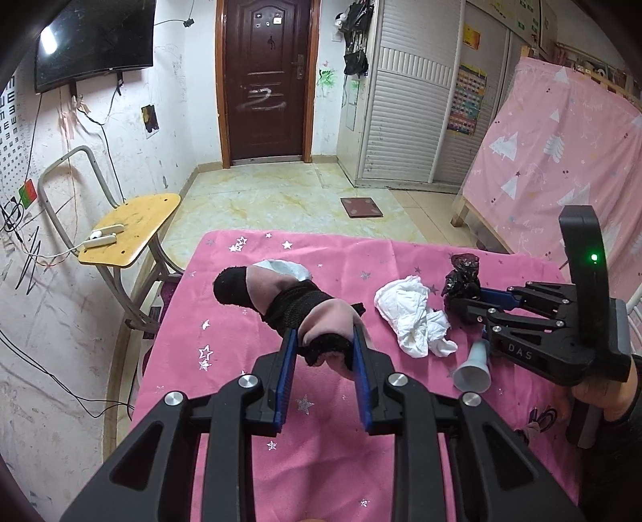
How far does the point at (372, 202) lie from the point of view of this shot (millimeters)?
1835
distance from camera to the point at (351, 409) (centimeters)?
15.9
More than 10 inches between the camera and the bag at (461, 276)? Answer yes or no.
No
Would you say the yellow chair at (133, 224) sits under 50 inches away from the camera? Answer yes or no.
Yes
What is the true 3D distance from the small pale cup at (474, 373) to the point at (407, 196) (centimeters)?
206.7
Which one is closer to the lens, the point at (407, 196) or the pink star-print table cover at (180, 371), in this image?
pink star-print table cover at (180, 371)
